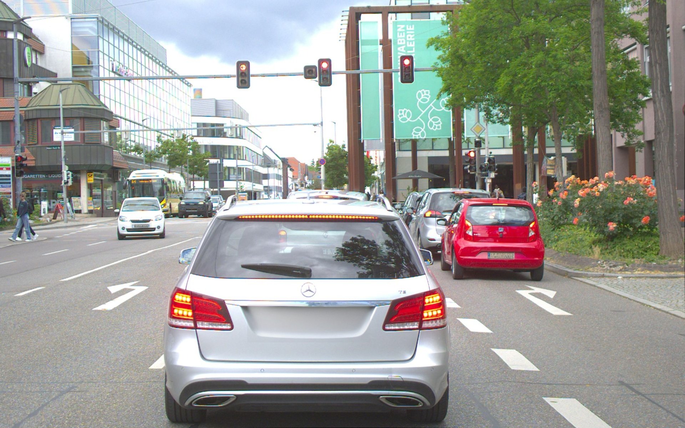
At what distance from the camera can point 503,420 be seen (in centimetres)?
828

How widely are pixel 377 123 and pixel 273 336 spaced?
69255 mm

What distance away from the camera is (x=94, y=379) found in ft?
32.7

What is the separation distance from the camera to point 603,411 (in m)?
8.64

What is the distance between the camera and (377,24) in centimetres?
7592

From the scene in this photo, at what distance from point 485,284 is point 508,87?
47.6 ft

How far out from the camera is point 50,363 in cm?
1088

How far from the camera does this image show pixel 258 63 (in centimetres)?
4571

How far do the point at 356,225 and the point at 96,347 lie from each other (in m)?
5.50

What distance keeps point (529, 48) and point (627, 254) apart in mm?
15903

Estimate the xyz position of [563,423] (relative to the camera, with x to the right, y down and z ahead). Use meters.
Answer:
(1.46, 1.39, 8.01)

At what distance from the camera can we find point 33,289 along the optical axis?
1907 centimetres

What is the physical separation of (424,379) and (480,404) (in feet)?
6.79

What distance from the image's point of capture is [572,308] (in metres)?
16.7

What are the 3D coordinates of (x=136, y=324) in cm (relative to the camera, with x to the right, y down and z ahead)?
(-235, 132, 1409)

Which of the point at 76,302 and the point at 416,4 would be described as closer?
the point at 76,302

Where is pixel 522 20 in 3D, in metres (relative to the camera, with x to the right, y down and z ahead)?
(5.41, -5.56, 36.24)

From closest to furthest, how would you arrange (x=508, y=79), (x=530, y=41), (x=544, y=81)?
(x=544, y=81), (x=508, y=79), (x=530, y=41)

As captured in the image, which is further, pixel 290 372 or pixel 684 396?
pixel 684 396

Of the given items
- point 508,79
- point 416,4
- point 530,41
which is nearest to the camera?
point 508,79

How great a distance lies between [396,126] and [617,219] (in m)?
50.3

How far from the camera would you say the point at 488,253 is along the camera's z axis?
2143cm
